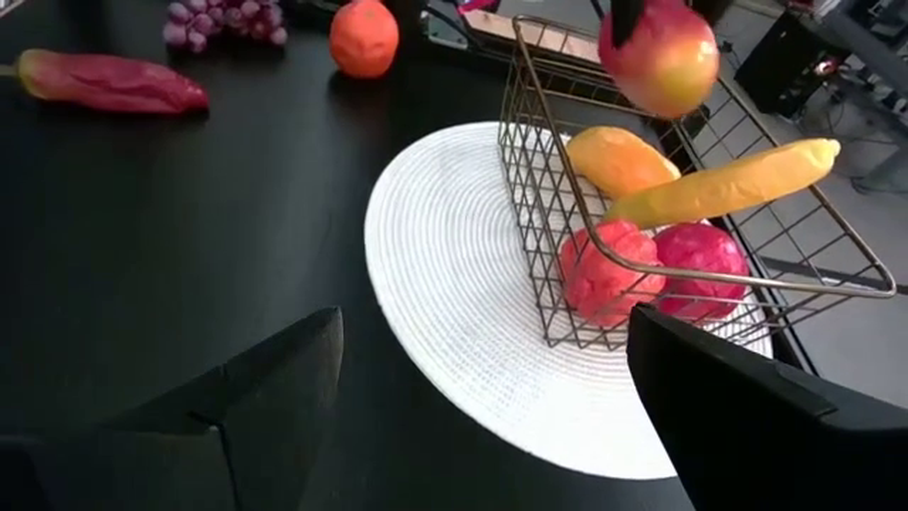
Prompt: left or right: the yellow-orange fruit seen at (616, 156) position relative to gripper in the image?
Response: right

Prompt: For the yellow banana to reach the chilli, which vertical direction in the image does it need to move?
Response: up

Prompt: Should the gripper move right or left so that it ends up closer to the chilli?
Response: left

